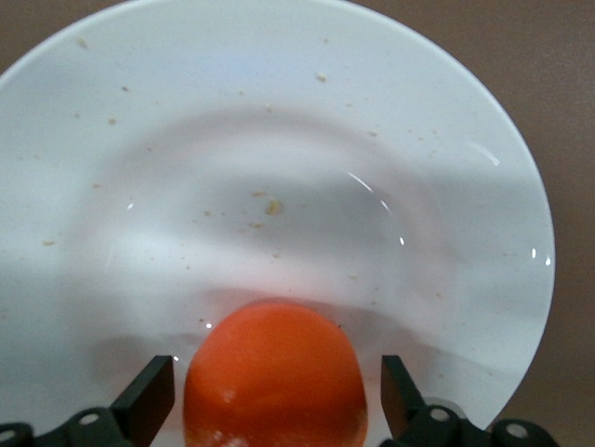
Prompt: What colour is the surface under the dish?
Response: The dish is on a brown surface.

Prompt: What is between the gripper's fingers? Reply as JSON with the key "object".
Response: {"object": "round orange object"}

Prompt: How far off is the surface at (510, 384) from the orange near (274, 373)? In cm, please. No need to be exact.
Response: 10

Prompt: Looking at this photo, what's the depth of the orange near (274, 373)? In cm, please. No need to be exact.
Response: 13

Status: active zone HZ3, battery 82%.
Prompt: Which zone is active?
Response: The active zone is HZ3.

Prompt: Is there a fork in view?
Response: No, there is no fork in view.

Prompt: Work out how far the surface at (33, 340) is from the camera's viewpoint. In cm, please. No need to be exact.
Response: 15

